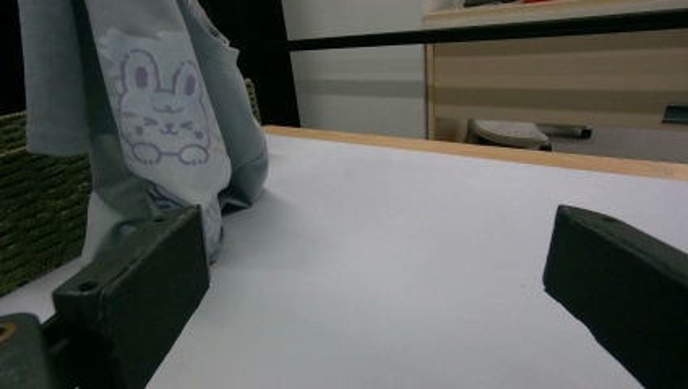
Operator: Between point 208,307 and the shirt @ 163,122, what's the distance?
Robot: About 14.8 cm
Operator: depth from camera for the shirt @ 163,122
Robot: About 26.2 cm
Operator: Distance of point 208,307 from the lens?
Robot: About 28.1 cm
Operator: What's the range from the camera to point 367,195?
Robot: About 41.3 cm
